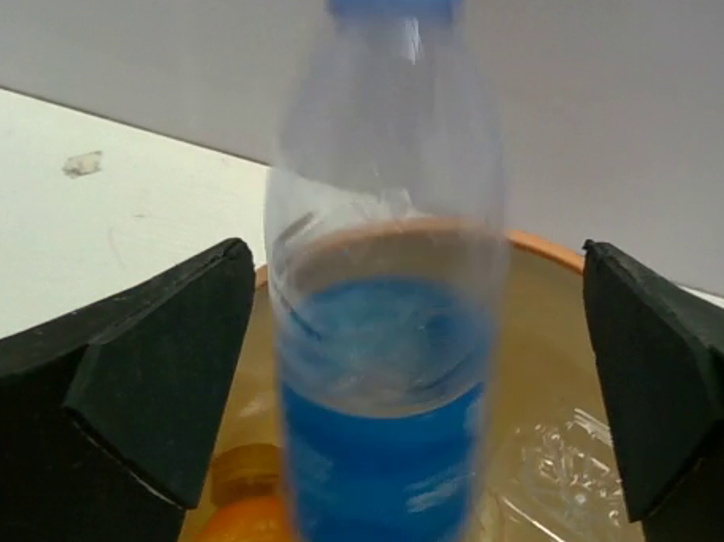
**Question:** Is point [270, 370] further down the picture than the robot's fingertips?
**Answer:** Yes

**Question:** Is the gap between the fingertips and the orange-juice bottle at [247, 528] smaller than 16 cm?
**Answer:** No

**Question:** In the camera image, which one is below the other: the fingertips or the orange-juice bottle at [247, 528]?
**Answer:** The orange-juice bottle at [247, 528]

